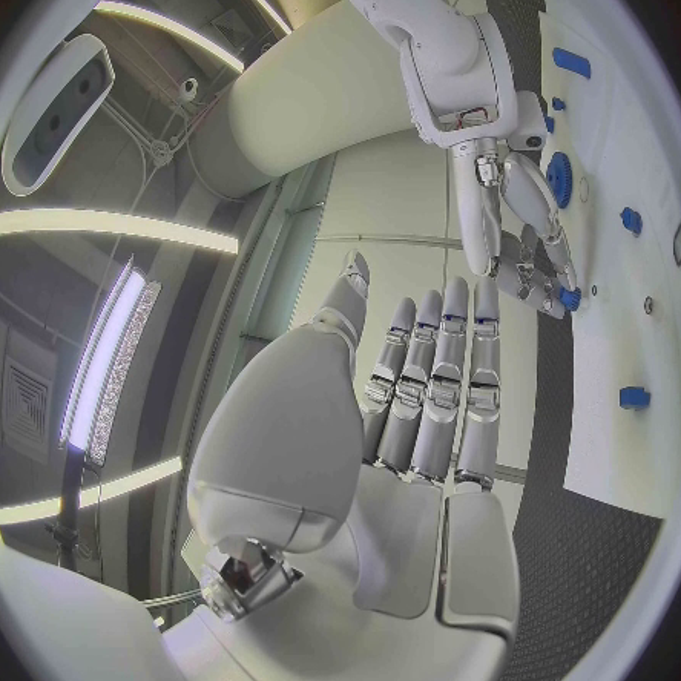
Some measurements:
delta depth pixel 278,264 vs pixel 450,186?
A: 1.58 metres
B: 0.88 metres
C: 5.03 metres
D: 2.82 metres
B

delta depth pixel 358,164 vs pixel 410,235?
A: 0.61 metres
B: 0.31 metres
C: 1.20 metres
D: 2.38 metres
B

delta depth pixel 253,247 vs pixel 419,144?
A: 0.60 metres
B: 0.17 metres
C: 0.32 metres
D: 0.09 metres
A

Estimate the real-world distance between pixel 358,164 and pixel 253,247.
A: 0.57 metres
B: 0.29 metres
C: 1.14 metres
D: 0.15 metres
C

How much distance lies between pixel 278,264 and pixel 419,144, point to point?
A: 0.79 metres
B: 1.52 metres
B

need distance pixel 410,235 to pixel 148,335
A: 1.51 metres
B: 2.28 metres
B

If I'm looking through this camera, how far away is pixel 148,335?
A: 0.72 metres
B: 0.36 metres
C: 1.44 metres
C

